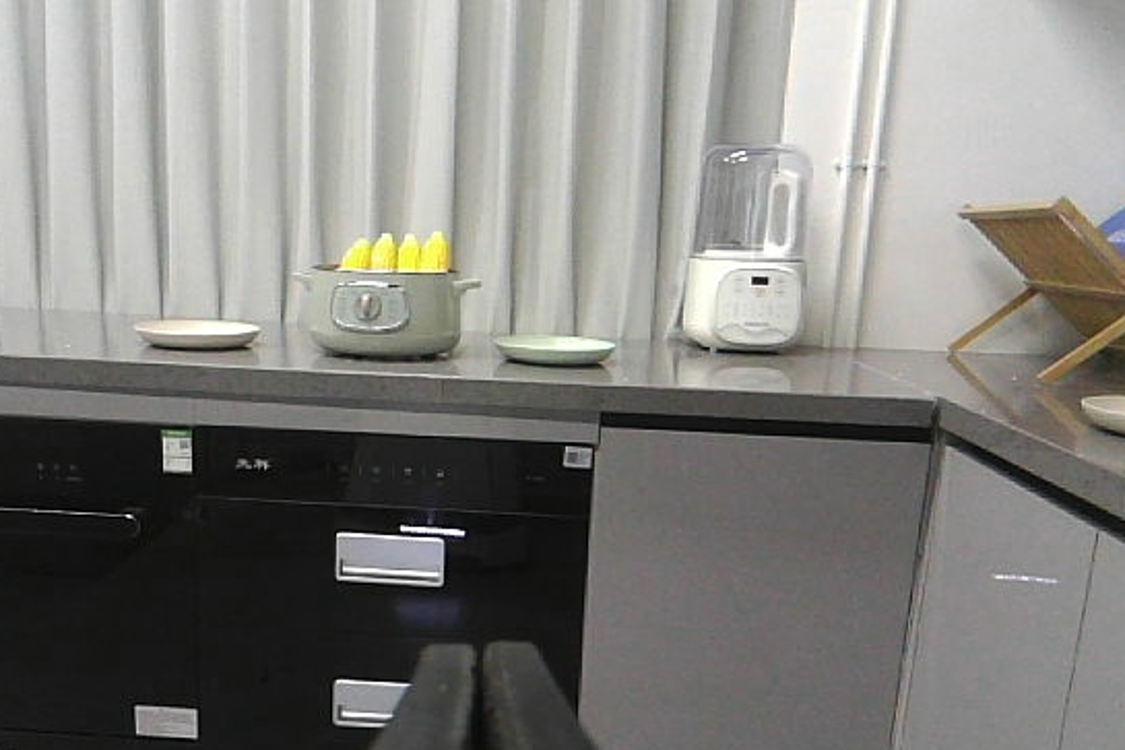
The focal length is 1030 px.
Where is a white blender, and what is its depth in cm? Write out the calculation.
Position in the image: (746, 248)
Opposite edges: (690, 247), (804, 247)
Apparent size = 804 - 690 = 114 px
Real size ~ 21.8 cm
Depth = focal length * real size / apparent size = 1030 * 21.8 / 114 = 197.0 cm
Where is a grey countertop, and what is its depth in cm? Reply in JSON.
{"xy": [731, 381], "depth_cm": 150.0}
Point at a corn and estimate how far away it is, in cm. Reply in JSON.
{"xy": [387, 253], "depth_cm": 170.0}
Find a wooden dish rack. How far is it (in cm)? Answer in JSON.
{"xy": [1051, 279], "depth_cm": 177.3}
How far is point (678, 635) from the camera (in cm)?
151.6
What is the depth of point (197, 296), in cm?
208.3
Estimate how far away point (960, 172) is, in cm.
192.1
